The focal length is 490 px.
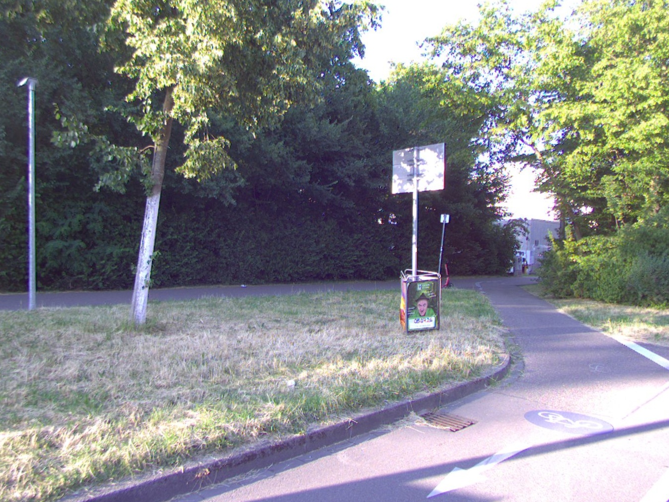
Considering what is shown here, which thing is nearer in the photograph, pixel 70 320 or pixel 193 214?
pixel 70 320

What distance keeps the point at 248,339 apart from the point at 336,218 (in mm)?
15518

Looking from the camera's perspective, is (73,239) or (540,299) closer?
(73,239)

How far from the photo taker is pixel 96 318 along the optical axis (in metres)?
7.79

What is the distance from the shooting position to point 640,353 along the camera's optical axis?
8459 mm

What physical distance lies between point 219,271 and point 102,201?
16.8ft

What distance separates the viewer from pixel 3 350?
18.0ft

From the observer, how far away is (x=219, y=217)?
18.9m

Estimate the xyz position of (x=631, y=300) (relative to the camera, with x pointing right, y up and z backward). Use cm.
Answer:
(865, -141, -1558)

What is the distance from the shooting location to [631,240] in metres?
16.1

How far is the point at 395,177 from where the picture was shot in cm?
925

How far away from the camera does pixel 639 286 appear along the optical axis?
49.2ft

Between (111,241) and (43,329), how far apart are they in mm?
8769

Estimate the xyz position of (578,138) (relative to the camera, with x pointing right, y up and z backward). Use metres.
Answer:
(8.84, 3.96, -19.34)

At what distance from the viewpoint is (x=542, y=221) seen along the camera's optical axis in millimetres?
62528

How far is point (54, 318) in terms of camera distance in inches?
316

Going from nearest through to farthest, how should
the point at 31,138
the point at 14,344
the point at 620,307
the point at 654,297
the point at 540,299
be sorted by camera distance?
the point at 14,344
the point at 31,138
the point at 620,307
the point at 654,297
the point at 540,299

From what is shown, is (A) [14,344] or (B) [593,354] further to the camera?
(B) [593,354]

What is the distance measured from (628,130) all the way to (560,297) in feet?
18.3

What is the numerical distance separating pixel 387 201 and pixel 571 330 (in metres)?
14.6

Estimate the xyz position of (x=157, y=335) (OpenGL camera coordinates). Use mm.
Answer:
(-2645, -1207, -7118)

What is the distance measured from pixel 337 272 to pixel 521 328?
13622 mm

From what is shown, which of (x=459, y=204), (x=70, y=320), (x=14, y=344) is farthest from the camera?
(x=459, y=204)
